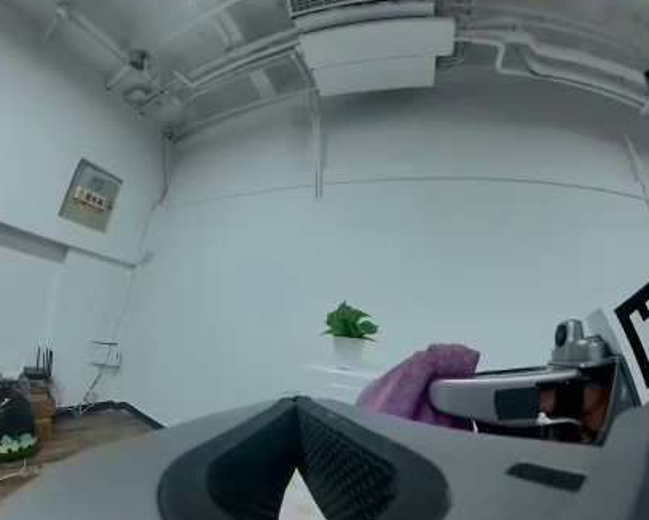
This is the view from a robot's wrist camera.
Question: What distance is the point at (482, 107) from the camera at, in metres? No need to be exact.
Answer: 1.6

Question: camera to the point at (464, 241) distance pls
[metres] No need to be exact.
Answer: 1.4

Question: Give me the range from the camera to the point at (404, 321). [metres] No need to be exact.
Answer: 1.3

Question: Tell me the distance from the viewpoint to the point at (141, 224). [metres] No need to be exact.
Answer: 2.0

Question: I'd like the distance from the camera to the point at (211, 190). [metres] No need to be exact.
Answer: 2.0

Question: Is the point at (385, 131) at less than 3 m from the camera? True or false?
Answer: True.

